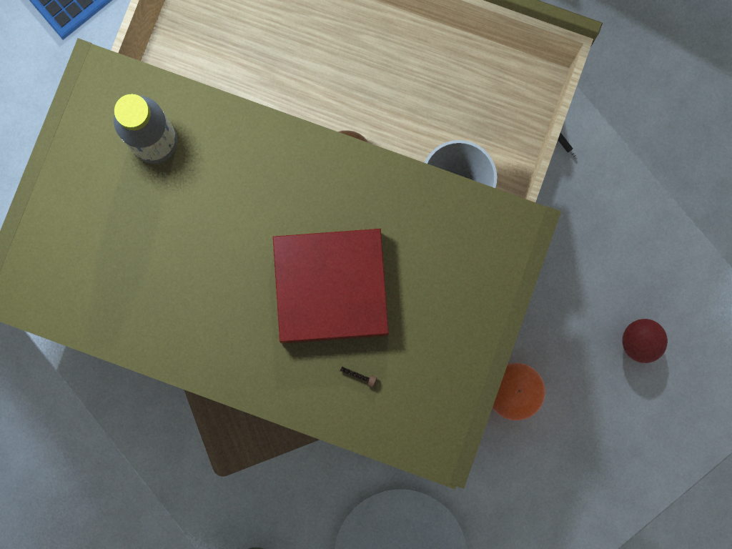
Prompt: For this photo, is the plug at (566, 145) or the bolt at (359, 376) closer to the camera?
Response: bolt

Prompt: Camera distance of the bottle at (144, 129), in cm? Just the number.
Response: 113

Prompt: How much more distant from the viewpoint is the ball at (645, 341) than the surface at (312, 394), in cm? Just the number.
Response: 36

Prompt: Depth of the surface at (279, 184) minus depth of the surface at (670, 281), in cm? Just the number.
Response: -41

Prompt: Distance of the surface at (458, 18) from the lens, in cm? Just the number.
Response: 135

